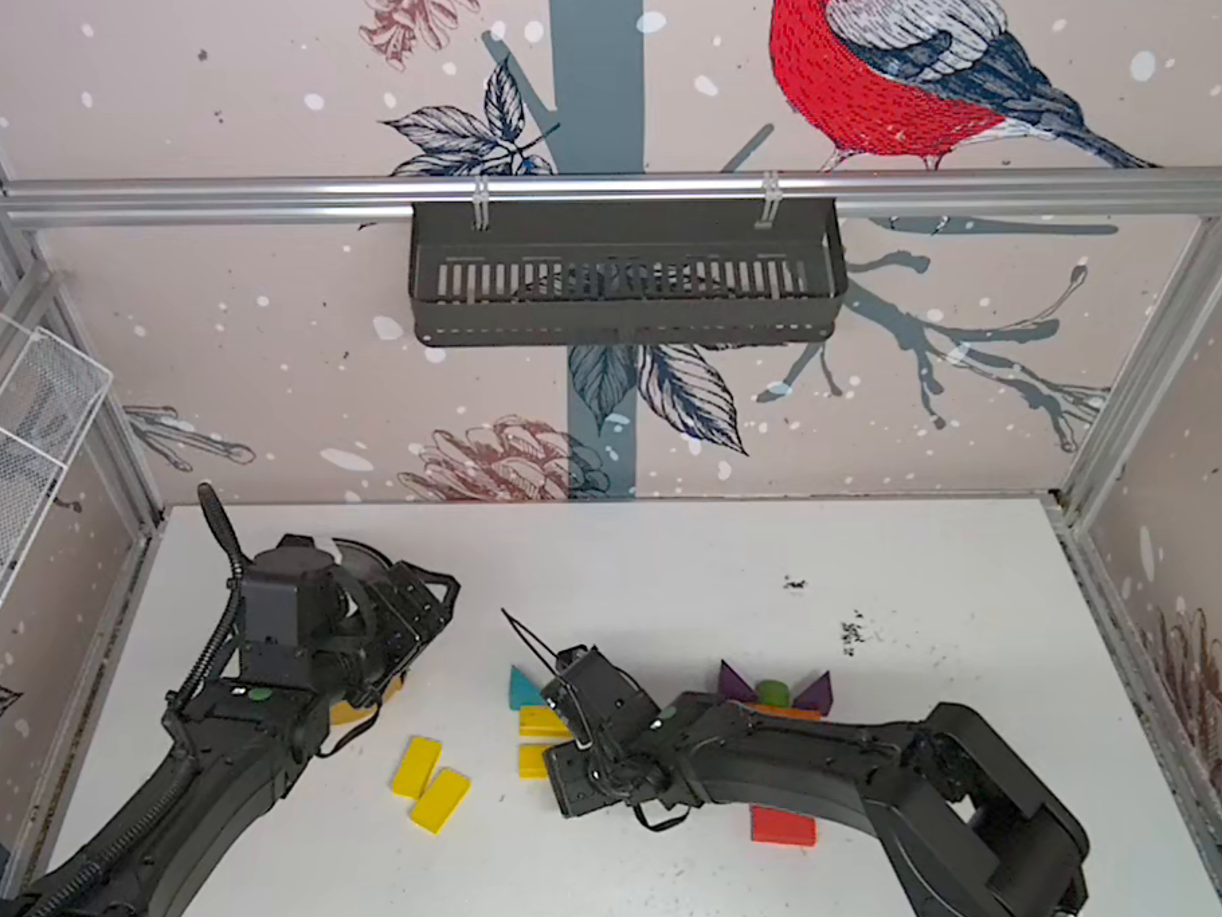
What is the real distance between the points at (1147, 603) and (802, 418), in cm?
44.9
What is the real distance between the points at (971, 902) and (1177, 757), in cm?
68.3
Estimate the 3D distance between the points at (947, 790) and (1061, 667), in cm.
57.9
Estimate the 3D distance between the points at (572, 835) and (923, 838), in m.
0.468
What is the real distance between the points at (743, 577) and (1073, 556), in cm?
41.8
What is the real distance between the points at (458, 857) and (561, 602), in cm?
33.9
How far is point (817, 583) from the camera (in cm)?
115.2
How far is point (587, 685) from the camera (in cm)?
78.0
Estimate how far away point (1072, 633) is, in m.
1.109
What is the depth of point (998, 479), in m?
1.253
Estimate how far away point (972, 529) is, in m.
1.210
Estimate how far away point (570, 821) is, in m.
0.899
